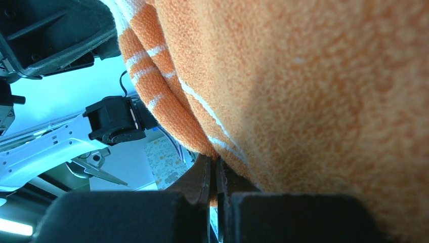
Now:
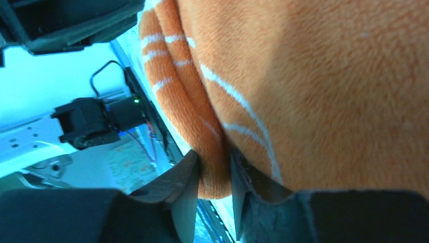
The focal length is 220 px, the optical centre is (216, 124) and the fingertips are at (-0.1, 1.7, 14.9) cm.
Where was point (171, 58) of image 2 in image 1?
[159, 72]
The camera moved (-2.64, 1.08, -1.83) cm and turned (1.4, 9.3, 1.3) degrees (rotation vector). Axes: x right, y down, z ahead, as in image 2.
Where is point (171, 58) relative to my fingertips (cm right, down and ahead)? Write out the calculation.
Same point in image 1: (159, 72)
Lens distortion: small
Corrected for the turn = (159, 72) rotated by (-1.4, -9.3, -1.3) degrees = (118, 77)
Shift in x = 118 - 171 = -53 px
Pixels from centre = 118 - 216 = -98 px
Depth = (focal length · move right - pixels from centre · move ahead) / shift = (220 · (-2.64) - (-98) · (-1.83)) / (-53) = (-580.8 - 179.34) / (-53) = -760.14 / (-53) = 14.3 cm
Right of the camera = (x - centre x) · depth / focal length = (171 - 216) · 14.3 / 220 = -2.9 cm
Down from the camera = (y - centre y) · depth / focal length = (58 - 124) · 14.3 / 220 = -4.3 cm
Offset = (right, down, depth) - fingertips = (-2.9, -4.3, 14.3) - (-0.1, 1.7, 14.9) = (-2.8, -6.0, -0.6) cm
Would closing now pinch that exact spot? no
